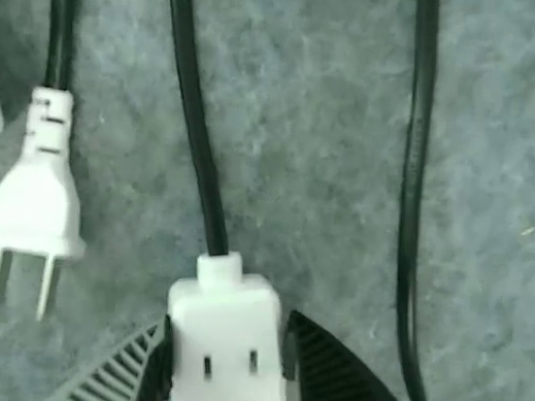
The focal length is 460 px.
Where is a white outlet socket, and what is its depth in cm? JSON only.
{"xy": [226, 396], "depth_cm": 11.6}
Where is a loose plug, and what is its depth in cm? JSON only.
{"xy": [30, 216], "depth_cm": 10.7}
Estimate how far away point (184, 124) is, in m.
0.121
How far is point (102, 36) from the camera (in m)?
0.113
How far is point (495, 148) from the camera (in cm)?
13.8
